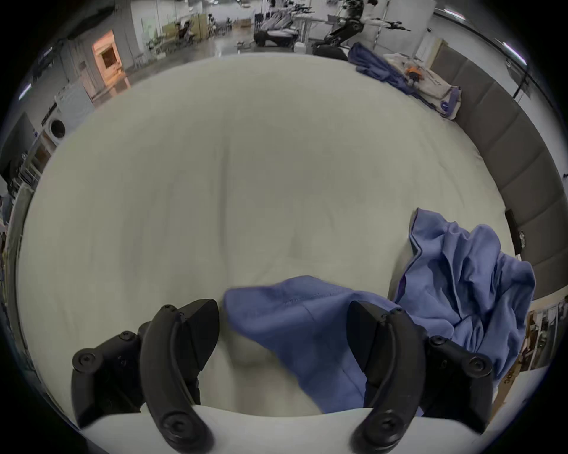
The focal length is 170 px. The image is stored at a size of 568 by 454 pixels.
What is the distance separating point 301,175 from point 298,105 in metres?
0.140

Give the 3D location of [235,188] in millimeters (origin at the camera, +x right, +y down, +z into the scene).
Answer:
(-41, -34, 136)

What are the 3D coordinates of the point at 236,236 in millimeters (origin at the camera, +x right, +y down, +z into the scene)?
(-35, 6, 120)

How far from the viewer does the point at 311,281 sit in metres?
0.111

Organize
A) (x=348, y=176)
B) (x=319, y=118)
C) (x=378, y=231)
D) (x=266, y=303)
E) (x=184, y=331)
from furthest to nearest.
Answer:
(x=319, y=118)
(x=348, y=176)
(x=378, y=231)
(x=266, y=303)
(x=184, y=331)

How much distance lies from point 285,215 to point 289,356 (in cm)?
10.4

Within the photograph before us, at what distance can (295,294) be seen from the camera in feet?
0.351

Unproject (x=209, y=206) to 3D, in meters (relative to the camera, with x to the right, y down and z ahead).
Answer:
(-0.061, -0.017, 0.127)

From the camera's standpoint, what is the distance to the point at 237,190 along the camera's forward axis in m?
0.135

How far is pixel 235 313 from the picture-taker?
0.096m

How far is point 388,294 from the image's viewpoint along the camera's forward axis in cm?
11.2

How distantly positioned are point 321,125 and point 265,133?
73mm

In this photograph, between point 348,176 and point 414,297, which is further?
point 348,176

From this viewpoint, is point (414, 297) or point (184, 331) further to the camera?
point (414, 297)

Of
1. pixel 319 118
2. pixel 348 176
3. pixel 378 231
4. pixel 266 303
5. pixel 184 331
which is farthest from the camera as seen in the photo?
pixel 319 118

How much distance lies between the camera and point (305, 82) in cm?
24.5

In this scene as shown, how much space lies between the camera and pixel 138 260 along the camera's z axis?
103 mm

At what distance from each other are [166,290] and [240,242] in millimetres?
68

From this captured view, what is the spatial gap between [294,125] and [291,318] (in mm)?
199

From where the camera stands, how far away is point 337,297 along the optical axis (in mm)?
107

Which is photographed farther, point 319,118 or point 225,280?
point 319,118

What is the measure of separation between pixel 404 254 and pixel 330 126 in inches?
6.71

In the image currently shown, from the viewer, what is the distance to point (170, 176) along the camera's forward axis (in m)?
0.137
